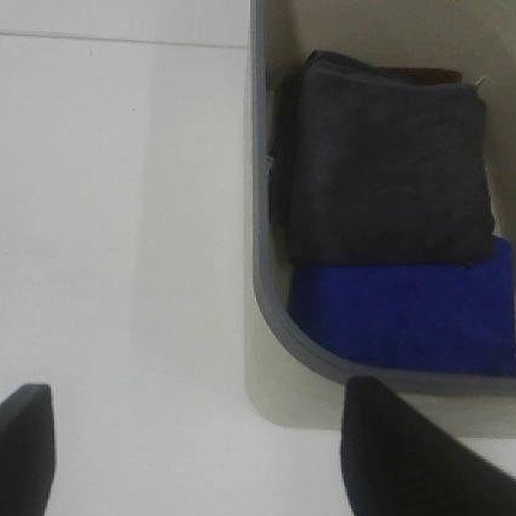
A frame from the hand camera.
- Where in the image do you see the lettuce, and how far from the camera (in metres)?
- I can't spot any lettuce.
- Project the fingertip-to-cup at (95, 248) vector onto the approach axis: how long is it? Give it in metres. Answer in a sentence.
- I don't see the cup anywhere in the frame.
